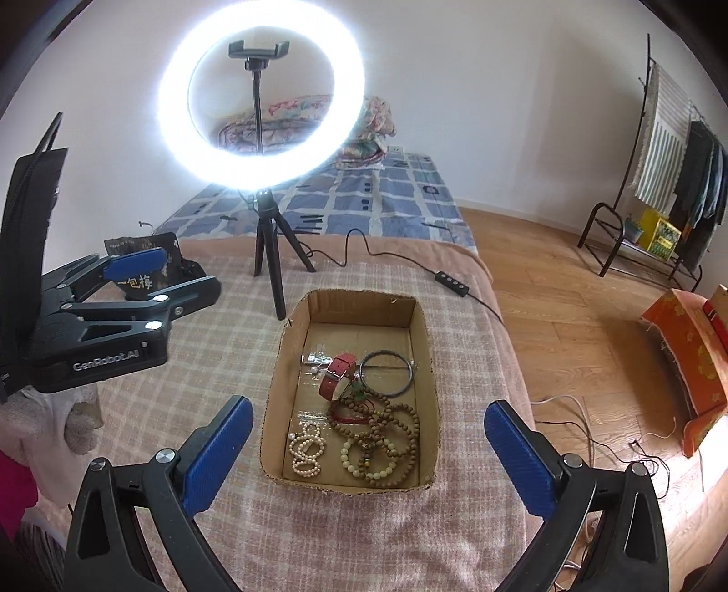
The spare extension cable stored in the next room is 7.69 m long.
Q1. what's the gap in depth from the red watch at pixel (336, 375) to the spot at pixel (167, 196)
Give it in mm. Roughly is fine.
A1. Around 441 millimeters.

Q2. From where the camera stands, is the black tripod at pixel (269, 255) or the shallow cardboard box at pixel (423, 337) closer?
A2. The shallow cardboard box.

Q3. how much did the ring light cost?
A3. Can't tell the price of the ring light from a photo.

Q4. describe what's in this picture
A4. A gripper faces a cardboard box of beaded jewelry, a bangle and a red-strapped item on a checked cloth, with a lit ring light on a tripod behind it and a clothes rack off to the right.

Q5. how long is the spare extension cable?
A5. 7.69 m

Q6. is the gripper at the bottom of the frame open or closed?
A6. Open

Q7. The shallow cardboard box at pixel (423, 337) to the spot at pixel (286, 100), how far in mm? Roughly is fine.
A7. Around 1142 millimeters.

